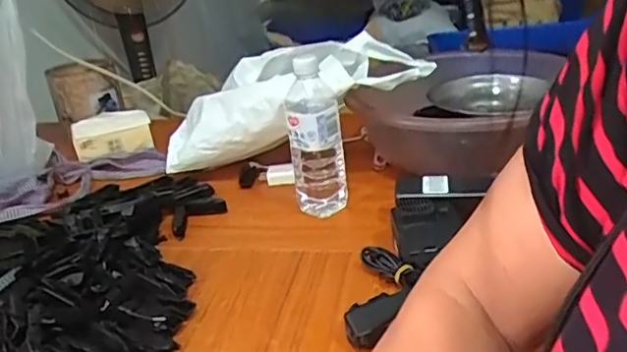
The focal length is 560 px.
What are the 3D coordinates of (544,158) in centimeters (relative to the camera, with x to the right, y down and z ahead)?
(11.3, -0.8, 27.2)

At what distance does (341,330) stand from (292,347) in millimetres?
50

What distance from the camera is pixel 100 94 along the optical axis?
1072 mm

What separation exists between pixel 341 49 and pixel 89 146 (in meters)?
0.48

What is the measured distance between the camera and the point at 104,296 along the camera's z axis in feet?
1.93

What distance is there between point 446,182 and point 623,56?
469 mm

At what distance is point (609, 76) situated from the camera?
0.780 feet

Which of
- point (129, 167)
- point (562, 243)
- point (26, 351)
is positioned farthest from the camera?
point (129, 167)

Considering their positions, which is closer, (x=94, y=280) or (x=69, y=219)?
(x=94, y=280)

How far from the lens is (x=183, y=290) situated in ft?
2.00

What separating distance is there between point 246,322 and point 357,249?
166 mm

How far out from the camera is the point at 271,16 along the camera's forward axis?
88.90 inches

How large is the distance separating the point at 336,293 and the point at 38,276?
0.33 m

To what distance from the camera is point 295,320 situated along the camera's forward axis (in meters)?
0.56

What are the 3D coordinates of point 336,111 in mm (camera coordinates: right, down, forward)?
(29, -81, 698)

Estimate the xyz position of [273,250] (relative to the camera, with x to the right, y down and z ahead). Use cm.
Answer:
(-4.9, 9.1, 68.2)

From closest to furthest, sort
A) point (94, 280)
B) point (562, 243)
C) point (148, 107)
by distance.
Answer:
point (562, 243), point (94, 280), point (148, 107)

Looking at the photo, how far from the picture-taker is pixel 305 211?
761 mm

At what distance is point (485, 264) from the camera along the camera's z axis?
319 mm

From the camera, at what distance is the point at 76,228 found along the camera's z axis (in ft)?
2.35

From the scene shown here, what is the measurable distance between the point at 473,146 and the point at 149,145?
54.5 centimetres

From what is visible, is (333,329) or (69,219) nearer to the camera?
(333,329)

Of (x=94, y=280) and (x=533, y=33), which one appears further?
(x=533, y=33)
